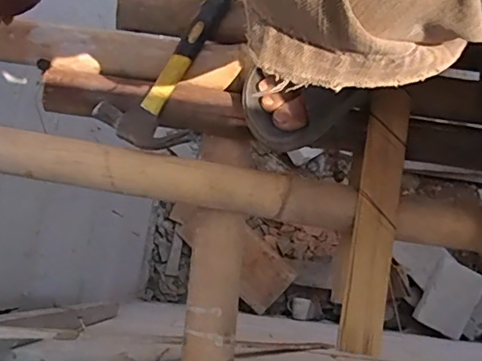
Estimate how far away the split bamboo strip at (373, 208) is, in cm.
56.1
